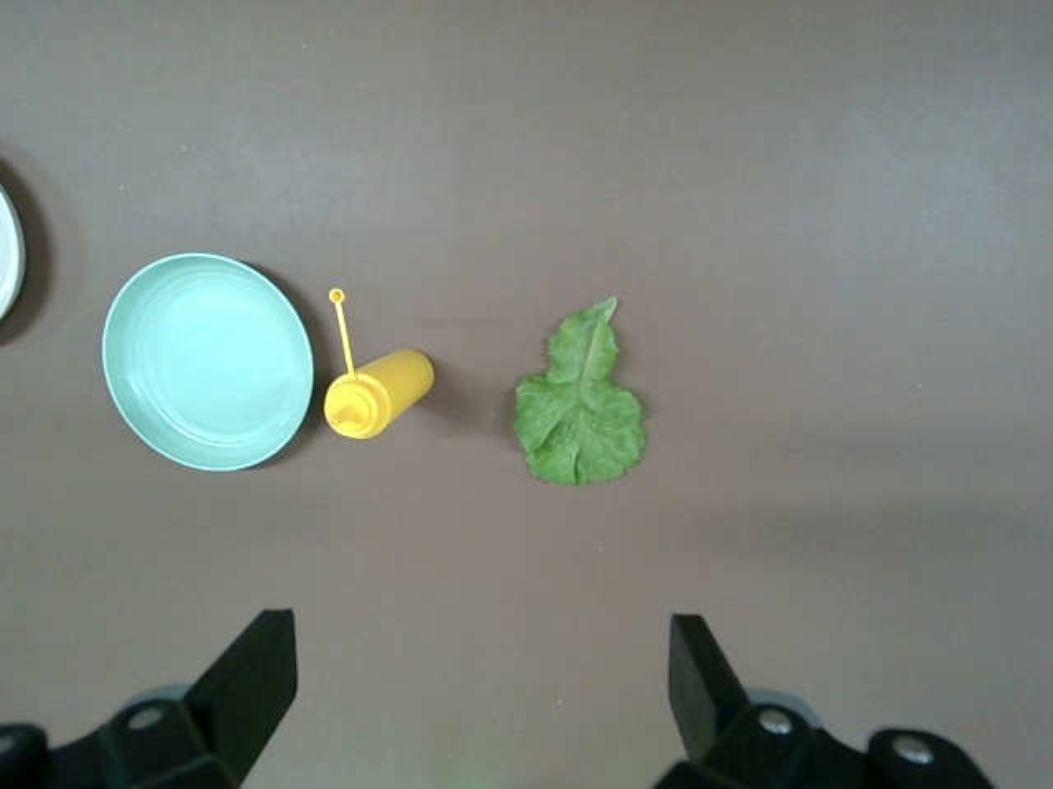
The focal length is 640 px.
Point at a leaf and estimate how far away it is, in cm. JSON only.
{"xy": [579, 423], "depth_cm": 57.0}
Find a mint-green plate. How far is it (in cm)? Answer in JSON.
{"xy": [206, 346], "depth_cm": 58.8}
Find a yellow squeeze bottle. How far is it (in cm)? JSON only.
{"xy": [367, 398], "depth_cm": 43.4}
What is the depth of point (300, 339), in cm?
56.9
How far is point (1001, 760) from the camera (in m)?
0.61
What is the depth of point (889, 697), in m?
0.61
